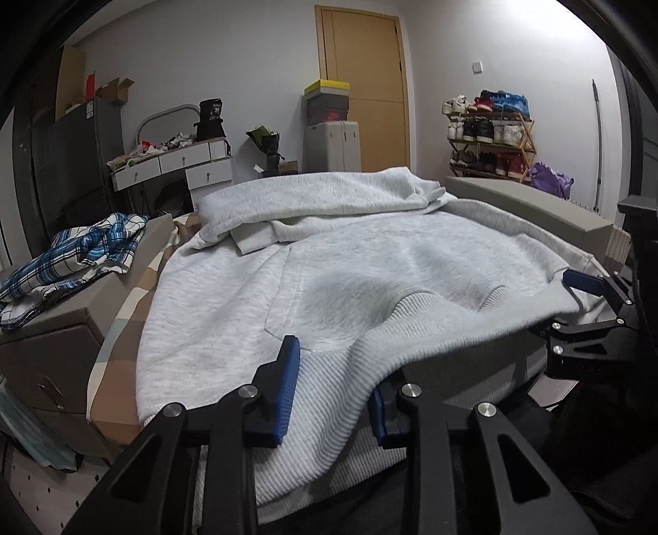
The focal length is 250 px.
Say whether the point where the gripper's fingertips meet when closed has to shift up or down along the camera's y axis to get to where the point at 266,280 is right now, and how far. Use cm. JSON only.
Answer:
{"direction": "up", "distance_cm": 3.8}

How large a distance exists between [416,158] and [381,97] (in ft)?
2.556

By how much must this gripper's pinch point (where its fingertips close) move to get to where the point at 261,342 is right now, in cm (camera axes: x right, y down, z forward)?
(-4.6, 0.5, 3.5)

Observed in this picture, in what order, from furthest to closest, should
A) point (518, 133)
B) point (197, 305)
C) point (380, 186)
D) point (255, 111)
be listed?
point (255, 111) → point (518, 133) → point (380, 186) → point (197, 305)

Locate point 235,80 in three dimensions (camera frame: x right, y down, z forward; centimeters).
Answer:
(-81.7, -177.7, 157.5)

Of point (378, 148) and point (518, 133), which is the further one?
point (378, 148)

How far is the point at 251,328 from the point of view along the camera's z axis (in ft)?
0.579

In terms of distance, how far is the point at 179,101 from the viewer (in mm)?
1487

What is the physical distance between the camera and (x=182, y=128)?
5.152ft

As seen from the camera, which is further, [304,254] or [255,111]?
[255,111]

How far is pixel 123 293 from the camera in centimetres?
23.2

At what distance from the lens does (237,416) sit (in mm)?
64

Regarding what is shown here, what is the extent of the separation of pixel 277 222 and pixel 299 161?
207.3 centimetres

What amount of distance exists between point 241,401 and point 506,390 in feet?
0.577

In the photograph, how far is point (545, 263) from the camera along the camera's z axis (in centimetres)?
24.5

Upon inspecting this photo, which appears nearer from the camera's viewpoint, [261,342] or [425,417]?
[425,417]

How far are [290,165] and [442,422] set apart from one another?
84.46 inches

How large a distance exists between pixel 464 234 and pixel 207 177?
1770 millimetres

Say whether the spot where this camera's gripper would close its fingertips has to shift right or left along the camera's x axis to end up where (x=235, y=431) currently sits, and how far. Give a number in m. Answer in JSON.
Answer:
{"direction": "left", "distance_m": 0.026}

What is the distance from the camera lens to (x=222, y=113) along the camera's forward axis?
1689mm

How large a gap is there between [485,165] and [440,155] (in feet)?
2.763

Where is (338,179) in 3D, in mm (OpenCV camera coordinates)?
(18, -207, 474)

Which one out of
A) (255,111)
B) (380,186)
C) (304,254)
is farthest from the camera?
(255,111)

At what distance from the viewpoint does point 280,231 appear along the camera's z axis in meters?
0.338

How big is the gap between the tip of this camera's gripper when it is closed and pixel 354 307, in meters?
0.059

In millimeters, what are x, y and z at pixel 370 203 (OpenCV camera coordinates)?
(68, -135, 408)

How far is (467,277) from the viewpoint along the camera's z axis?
0.692 ft
